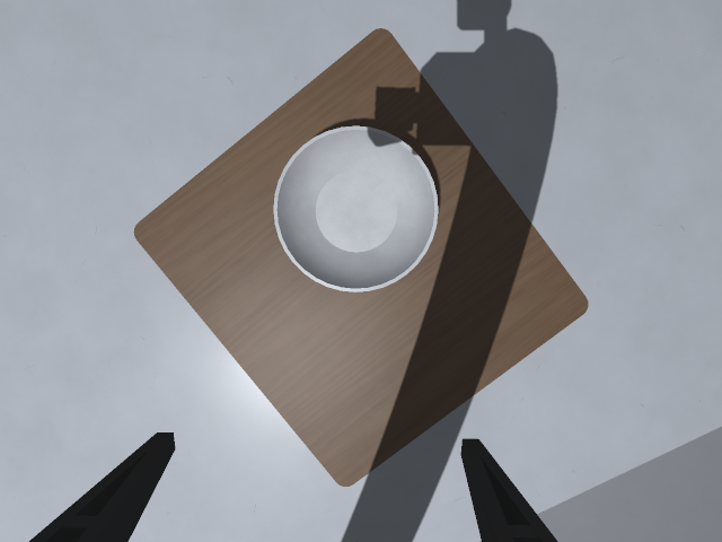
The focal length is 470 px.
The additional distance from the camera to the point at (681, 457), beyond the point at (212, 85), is 98.7 cm.
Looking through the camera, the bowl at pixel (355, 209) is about 41.9 cm away.
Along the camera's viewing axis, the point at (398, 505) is 45.1 cm out.
